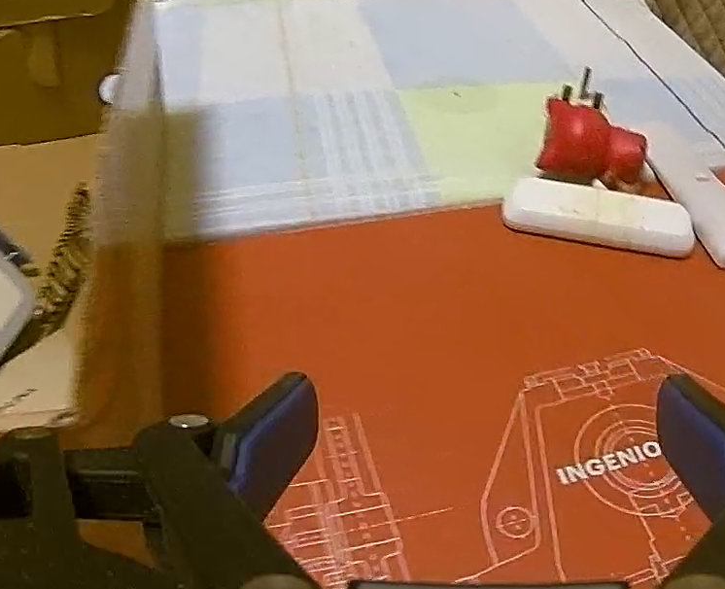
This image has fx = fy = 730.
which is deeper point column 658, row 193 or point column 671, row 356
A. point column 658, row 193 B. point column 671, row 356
A.
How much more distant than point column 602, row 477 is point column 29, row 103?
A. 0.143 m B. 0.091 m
A.
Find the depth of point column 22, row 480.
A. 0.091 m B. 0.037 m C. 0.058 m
A.
